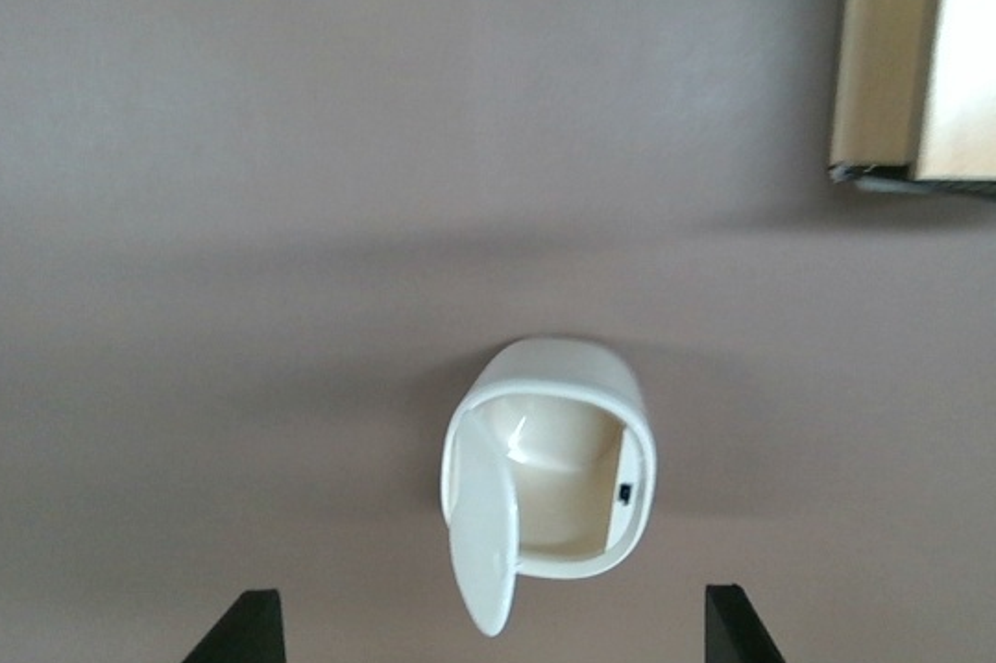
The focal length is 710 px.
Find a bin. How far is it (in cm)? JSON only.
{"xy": [553, 479], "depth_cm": 50.9}
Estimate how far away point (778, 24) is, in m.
0.478
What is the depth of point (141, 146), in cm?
54.1
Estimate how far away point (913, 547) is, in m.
0.574
